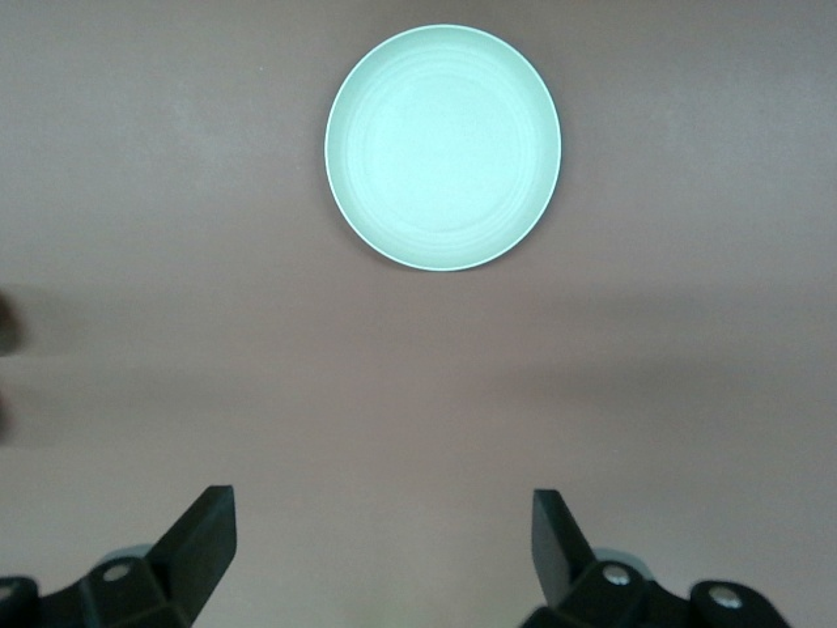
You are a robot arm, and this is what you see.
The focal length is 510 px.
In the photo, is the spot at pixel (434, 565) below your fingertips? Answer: Yes.
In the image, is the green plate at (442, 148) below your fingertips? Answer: No.
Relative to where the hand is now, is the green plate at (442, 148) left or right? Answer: Right, as far as I can tell.
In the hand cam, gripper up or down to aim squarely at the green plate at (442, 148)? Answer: It has to go up to point at the green plate at (442, 148).
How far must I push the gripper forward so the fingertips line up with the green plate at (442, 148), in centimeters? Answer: About 36.1 cm, forward only.
